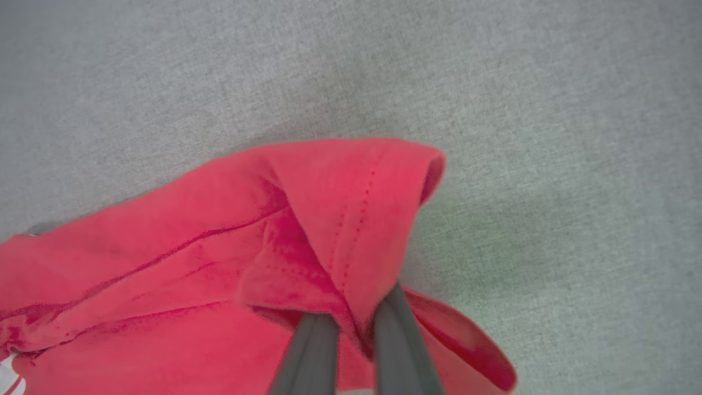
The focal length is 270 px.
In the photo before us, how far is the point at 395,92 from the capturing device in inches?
5.13

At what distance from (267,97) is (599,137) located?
158mm

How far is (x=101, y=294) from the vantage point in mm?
145

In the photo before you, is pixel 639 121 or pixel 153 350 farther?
pixel 153 350

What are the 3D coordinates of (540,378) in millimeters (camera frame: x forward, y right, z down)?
(120, 87, 84)

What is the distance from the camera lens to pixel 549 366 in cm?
11.9

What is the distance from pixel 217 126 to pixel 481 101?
0.440 ft

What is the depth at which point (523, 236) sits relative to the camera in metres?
0.12

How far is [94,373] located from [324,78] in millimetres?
216

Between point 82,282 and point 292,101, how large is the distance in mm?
161

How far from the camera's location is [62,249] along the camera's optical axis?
0.15 meters

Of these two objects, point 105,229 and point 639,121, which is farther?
point 105,229

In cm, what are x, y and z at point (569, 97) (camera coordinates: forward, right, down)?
(11.8, 9.8, -4.3)

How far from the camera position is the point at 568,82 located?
11.8cm

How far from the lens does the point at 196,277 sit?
138mm

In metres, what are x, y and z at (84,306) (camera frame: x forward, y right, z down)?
(0.147, -0.152, 0.064)

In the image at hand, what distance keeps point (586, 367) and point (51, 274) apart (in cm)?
28.7

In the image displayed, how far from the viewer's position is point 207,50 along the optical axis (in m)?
0.15

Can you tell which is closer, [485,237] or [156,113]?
[485,237]

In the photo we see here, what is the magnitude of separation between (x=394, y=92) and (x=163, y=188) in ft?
0.42

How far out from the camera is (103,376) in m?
0.15
